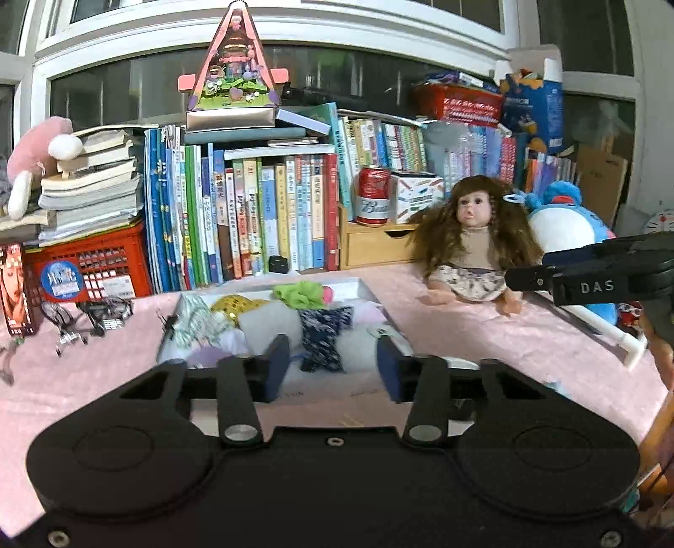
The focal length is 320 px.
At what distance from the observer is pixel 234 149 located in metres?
0.50

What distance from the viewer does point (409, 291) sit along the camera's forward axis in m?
0.54

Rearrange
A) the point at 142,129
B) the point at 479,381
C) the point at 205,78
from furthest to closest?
the point at 205,78
the point at 142,129
the point at 479,381

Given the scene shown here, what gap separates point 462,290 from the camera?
1.699 feet

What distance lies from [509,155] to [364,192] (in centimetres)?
43.3

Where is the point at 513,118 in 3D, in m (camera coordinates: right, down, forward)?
(0.491, -0.404, 0.696)

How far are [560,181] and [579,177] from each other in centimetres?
30.4

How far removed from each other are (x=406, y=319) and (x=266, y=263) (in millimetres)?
298

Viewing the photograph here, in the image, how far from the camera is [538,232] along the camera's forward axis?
47.9cm

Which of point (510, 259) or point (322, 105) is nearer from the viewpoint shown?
point (510, 259)

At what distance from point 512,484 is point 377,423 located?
10.88 inches

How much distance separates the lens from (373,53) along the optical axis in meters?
0.70

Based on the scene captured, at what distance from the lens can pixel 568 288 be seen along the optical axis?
0.15 m

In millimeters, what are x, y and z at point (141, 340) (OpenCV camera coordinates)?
(-278, 108, 383)

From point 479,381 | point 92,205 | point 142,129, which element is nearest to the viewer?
point 479,381

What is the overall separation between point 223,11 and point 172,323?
25.50 inches

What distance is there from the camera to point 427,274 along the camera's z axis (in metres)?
0.59

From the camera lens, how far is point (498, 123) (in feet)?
2.19

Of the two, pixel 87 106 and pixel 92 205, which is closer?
pixel 92 205

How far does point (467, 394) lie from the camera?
0.270ft

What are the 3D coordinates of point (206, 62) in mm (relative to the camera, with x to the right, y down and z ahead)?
(-243, -385, 469)

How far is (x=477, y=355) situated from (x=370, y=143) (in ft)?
1.50
